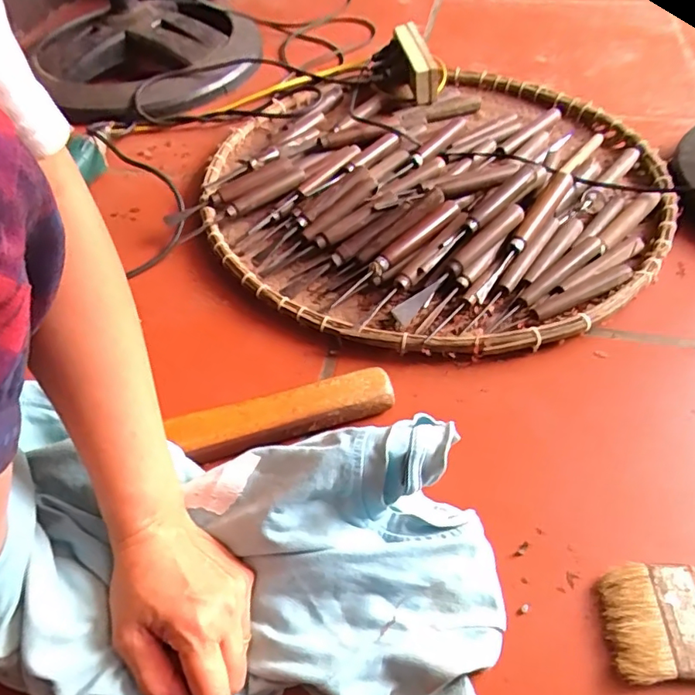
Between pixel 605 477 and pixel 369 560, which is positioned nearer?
pixel 369 560

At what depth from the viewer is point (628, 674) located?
13.04 inches

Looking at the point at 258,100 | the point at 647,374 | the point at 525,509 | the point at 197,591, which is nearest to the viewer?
the point at 197,591

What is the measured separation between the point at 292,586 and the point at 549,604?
175 mm

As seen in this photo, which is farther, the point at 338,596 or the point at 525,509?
the point at 525,509

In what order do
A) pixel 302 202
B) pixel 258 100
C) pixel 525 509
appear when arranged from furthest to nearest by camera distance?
pixel 258 100, pixel 302 202, pixel 525 509

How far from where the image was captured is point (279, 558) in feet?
1.152

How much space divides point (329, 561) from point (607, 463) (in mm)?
242

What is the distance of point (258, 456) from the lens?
0.385m

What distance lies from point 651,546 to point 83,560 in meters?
0.390

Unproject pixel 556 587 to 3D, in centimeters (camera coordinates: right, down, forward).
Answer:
(14.4, 16.5, 37.4)

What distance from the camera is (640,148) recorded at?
2.203ft

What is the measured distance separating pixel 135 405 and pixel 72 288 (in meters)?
0.079

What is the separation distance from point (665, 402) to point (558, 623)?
0.223 m

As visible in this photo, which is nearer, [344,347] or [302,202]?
[344,347]

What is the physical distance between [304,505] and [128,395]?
0.130 meters

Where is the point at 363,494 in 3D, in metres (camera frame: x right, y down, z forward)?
(0.011, 0.098, 0.362)

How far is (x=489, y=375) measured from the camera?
1.624 feet

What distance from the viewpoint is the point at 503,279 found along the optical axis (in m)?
0.548

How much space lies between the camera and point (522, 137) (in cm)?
72.9

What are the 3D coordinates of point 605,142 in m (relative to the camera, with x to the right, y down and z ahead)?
(0.329, -0.261, 0.714)

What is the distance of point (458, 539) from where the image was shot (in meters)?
0.361

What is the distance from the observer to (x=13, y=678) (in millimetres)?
318
